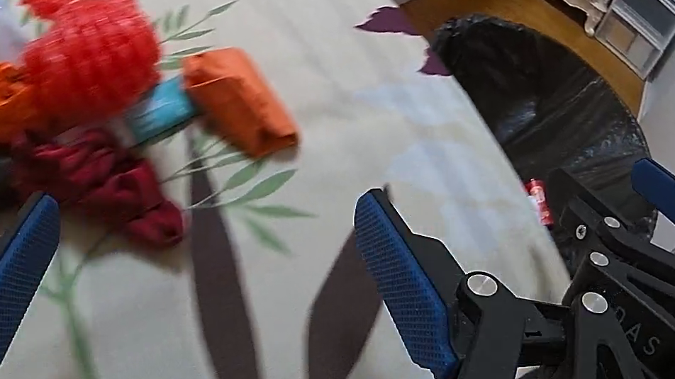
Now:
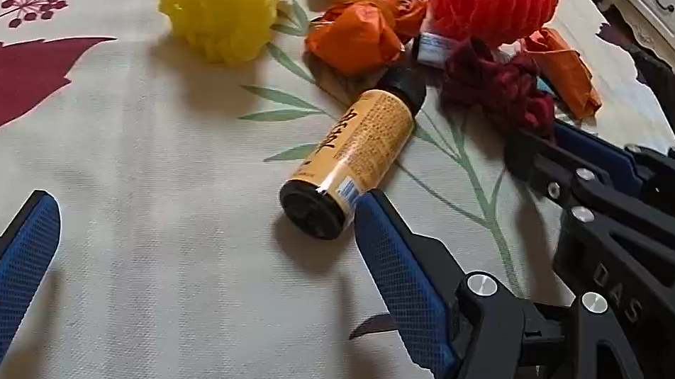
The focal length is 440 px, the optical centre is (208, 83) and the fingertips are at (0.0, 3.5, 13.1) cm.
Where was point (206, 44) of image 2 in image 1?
out of view
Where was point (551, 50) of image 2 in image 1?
[203, 82]
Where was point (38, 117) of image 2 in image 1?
out of view
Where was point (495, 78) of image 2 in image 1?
[61, 164]
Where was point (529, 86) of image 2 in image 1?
[111, 162]
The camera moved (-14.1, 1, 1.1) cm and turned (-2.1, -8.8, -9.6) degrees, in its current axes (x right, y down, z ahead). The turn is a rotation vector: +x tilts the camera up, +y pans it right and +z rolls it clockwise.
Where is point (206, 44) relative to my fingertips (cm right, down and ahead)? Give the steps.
In image 1: out of view, so can't triangulate
Depth by eye ≈ 17.2 cm
Right of the camera = (x - centre x) * depth / focal length = (206 - 208) * 17.2 / 440 = -0.1 cm
Down from the camera = (y - centre y) * depth / focal length = (44 - 83) * 17.2 / 440 = -1.5 cm
From the fingertips = (right, down, depth) - fingertips = (-0.1, -1.5, 17.2) - (0.0, 3.5, 13.1) = (-0.1, -5.0, 4.1) cm
Between the fingers? no
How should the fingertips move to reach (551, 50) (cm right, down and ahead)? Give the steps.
In image 1: (203, 82)
Lens distortion: too large to triangulate
Depth by eye ≈ 16.7 cm
Right of the camera ≈ 16.9 cm
Down from the camera ≈ -1.6 cm
From the fingertips = (right, down, depth) - fingertips = (16.9, -1.6, 16.7) - (0.0, 3.5, 13.1) = (16.9, -5.1, 3.6) cm
Between the fingers? no
